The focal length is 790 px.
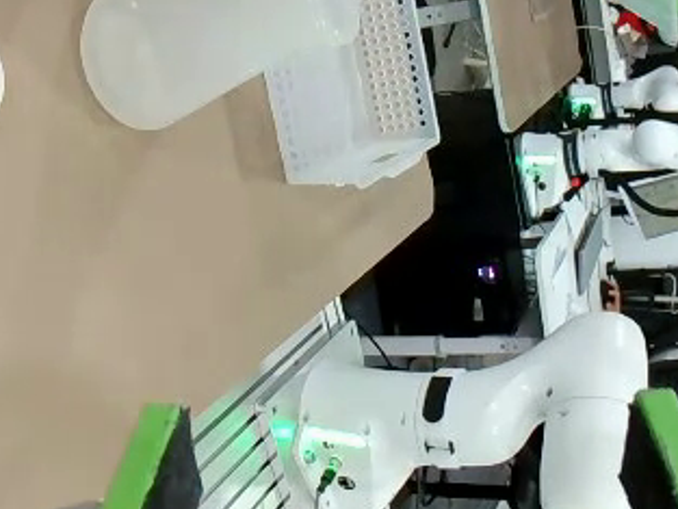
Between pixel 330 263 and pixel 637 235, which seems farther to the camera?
pixel 637 235

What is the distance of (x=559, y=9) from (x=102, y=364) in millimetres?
2240

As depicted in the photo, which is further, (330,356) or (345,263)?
(330,356)

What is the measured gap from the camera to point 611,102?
2489 mm

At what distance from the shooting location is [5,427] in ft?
1.328

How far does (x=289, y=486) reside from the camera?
2.915ft

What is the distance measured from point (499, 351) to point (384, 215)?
1291 mm

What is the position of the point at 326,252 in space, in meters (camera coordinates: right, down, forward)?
(-0.013, -0.002, 0.740)

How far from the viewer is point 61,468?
43.8 centimetres

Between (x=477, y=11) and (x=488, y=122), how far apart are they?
0.284 metres

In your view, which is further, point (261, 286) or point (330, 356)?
point (330, 356)

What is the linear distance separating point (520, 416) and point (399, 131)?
1.097 feet

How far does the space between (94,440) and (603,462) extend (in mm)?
487

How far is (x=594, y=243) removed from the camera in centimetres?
235.1

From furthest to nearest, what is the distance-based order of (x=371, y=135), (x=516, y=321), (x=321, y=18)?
(x=516, y=321) → (x=371, y=135) → (x=321, y=18)

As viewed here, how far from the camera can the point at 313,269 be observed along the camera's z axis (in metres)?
0.717

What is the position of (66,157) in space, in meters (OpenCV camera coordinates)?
(-0.168, -0.057, 0.460)

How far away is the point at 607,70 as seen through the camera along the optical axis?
3.484 metres

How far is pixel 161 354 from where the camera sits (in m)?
0.528

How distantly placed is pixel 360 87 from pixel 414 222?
18.8 centimetres

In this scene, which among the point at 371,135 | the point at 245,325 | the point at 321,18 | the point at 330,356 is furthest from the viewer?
the point at 330,356

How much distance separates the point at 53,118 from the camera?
451 mm

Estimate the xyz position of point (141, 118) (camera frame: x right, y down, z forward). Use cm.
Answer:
(-13.3, -9.0, 51.2)
